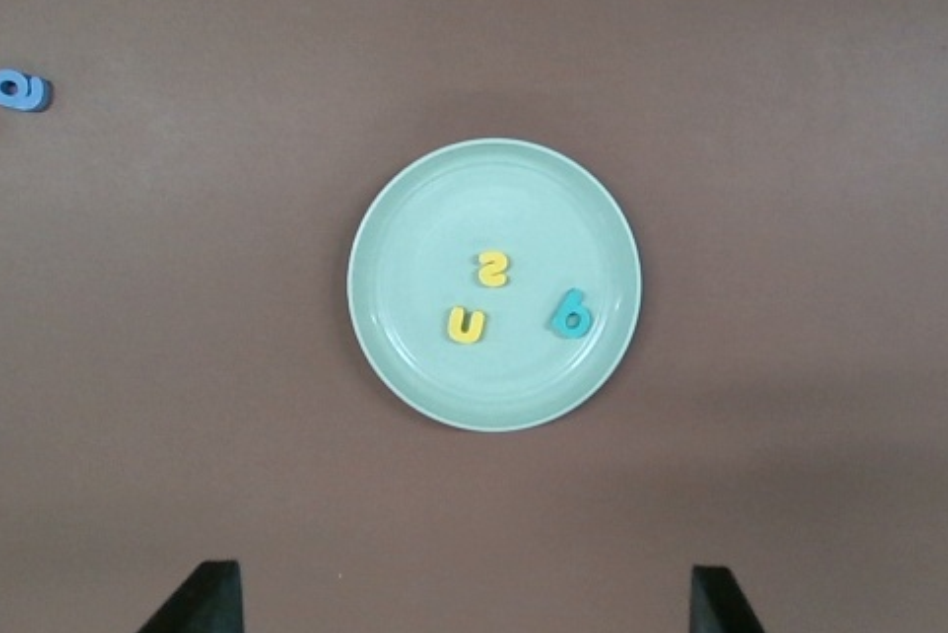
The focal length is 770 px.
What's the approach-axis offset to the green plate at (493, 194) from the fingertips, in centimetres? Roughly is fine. 38
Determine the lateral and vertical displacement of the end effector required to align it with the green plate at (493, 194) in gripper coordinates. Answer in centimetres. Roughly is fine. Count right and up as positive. -1, 9
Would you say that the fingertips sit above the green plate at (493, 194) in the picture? no
